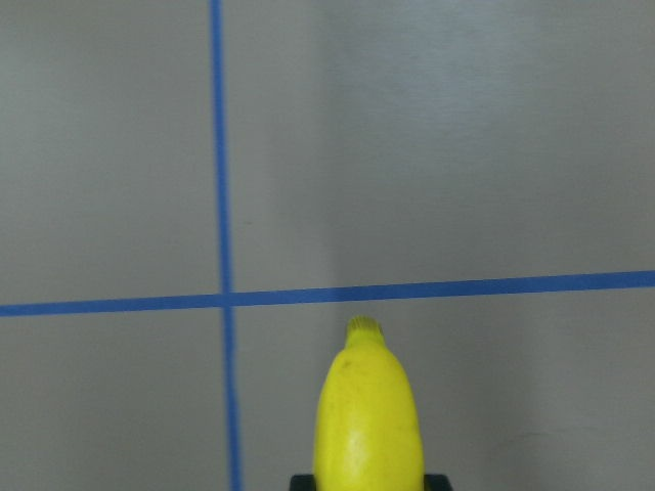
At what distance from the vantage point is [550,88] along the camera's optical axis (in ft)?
1.034

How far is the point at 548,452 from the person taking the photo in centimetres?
29.8

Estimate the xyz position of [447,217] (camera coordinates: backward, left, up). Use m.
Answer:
(-0.324, -0.082, 0.018)

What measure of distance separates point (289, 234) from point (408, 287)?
0.096 metres

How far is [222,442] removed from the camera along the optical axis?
35.1cm

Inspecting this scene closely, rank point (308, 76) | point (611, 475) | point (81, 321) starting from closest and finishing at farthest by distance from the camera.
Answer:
point (611, 475) → point (308, 76) → point (81, 321)

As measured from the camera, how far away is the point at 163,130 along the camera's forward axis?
15.14 inches

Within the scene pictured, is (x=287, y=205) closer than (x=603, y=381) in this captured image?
No

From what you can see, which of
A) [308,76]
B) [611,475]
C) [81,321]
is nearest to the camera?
[611,475]

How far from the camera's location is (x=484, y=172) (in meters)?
0.321

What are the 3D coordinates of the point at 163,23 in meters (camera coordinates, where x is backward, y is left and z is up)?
(-0.393, 0.137, 0.184)

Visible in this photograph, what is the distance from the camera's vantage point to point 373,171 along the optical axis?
34.0 cm

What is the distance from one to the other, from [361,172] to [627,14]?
0.201 m

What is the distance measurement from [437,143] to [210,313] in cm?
21.0

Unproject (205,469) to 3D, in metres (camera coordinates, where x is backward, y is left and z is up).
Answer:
(-0.352, 0.092, -0.168)

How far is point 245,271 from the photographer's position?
357 millimetres

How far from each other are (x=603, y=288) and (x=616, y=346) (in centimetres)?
3.6

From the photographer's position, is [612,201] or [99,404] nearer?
[612,201]

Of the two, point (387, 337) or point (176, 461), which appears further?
point (176, 461)

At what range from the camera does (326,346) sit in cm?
33.7

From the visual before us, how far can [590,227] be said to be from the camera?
0.992 feet

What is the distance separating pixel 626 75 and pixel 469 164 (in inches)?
4.44

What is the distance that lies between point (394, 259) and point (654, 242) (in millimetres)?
162
